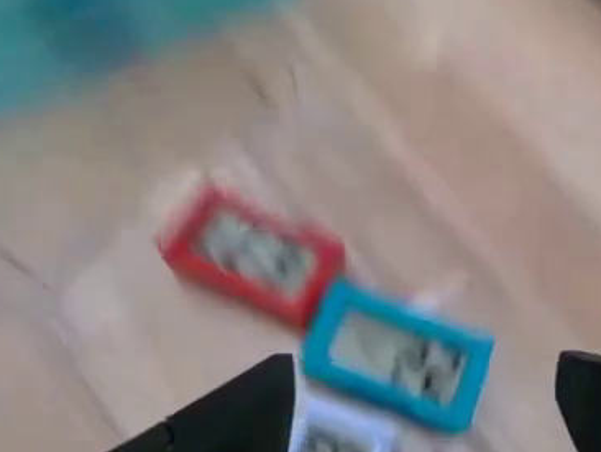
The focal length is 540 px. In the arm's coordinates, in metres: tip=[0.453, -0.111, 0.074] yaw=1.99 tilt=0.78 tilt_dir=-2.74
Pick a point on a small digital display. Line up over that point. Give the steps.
Small digital display: pixel (411, 362)
Where the gripper would land: (407, 440)
Gap right in the picture ≈ 0.001 m
Gap up in the picture ≈ 0.025 m
Picture right, in the arm's axes = (cos(yaw), sin(yaw)) = (cos(1.99), sin(1.99)) = (-0.407, 0.913)
Picture up, in the arm's axes = (-sin(yaw), cos(yaw)) = (-0.913, -0.407)
Move = gap right * picture right + gap up * picture up = 0.001 * (-0.407, 0.913) + 0.025 * (-0.913, -0.407) = (-0.023, -0.009) m
Goal = tip + move = (0.453, -0.111) + (-0.023, -0.009) = (0.430, -0.120) m
Distance to move = sqrt((-0.023)^2 + (-0.009)^2) = 0.025 m
Already lined up (within 0.02 m)? 0.025 >= 0.02, so no
